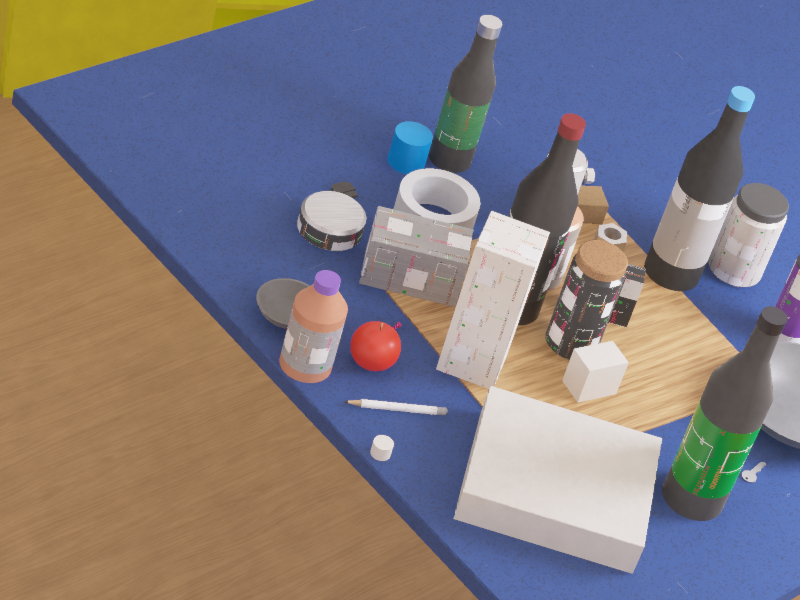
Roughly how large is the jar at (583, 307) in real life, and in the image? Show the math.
Real span ≈ 15.9 cm
Endpoints: (565, 358), (608, 242)
Span in pixels = sqrt((608 - 565)^2 + (358 - 242)^2) = 124 px
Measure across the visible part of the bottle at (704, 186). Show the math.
Real span ≈ 7.3 cm
Endpoints: (678, 176), (732, 198)
Span in pixels = sqrt((732 - 678)^2 + (198 - 176)^2) = 58 px
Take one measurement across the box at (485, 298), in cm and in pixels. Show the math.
Real span ≈ 7.5 cm
Endpoints: (461, 290), (521, 311)
Span in pixels = sqrt((521 - 461)^2 + (311 - 290)^2) = 64 px
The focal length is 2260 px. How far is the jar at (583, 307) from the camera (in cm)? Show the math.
Depth = focal length * real span / span in pixels = 2260 * 15.9 / 124 = 289.8 cm
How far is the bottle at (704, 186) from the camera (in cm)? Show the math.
Depth = focal length * real span / span in pixels = 2260 * 7.3 / 58 = 284.4 cm
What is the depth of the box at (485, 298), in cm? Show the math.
Depth = focal length * real span / span in pixels = 2260 * 7.5 / 64 = 264.8 cm
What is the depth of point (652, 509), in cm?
266.1
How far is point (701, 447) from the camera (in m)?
2.60
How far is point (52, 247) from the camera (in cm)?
415.2
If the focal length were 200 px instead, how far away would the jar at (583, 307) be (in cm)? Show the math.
Depth = focal length * real span / span in pixels = 200 * 15.9 / 124 = 25.6 cm
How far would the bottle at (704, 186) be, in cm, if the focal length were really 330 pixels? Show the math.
Depth = focal length * real span / span in pixels = 330 * 7.3 / 58 = 41.5 cm
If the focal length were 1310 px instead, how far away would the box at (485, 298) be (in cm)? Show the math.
Depth = focal length * real span / span in pixels = 1310 * 7.5 / 64 = 153.5 cm
